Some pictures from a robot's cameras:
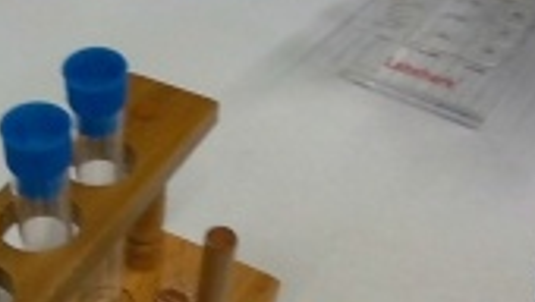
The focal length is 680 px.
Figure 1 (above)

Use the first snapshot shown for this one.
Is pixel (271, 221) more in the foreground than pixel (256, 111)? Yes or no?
yes
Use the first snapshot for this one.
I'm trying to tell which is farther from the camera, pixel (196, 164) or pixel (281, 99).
pixel (281, 99)
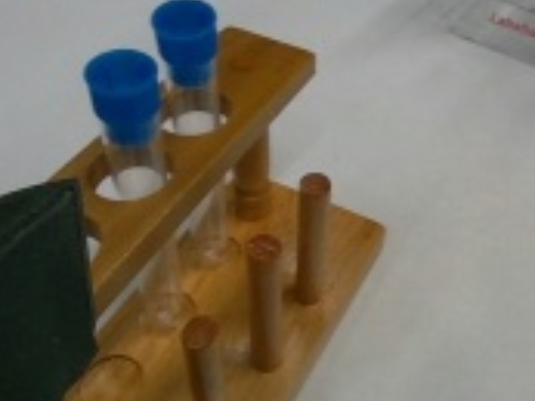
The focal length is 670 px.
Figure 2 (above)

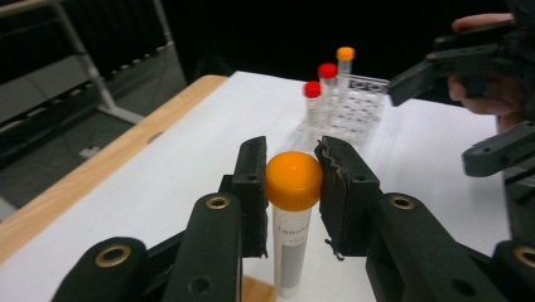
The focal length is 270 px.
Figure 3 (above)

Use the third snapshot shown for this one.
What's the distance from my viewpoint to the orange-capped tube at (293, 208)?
0.09 m
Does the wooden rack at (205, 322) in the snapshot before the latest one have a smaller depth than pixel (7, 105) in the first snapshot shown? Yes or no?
yes
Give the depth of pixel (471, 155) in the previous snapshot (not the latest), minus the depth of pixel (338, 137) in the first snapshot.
-0.05 m
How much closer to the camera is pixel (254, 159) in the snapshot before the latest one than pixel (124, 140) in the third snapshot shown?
0.27 m
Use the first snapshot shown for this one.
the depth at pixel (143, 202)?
0.19 m
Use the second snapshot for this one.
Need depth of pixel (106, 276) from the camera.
0.16 m
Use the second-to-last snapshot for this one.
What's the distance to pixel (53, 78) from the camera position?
0.36 m
